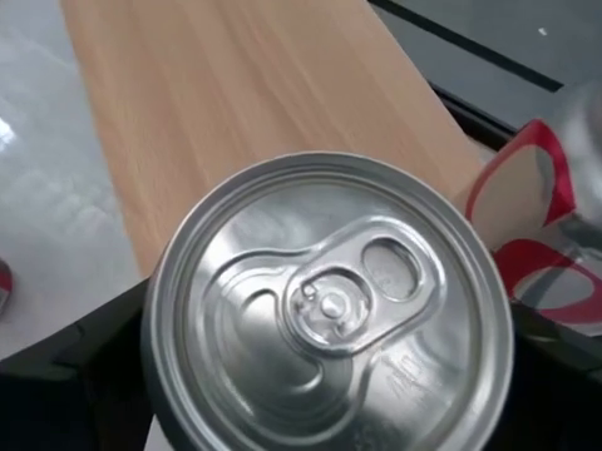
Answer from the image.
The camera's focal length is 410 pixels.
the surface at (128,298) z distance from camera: 0.085 m
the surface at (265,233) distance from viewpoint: 0.069 m
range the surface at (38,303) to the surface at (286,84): 0.263 m
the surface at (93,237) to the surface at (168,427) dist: 0.323 m
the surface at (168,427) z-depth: 0.061 m
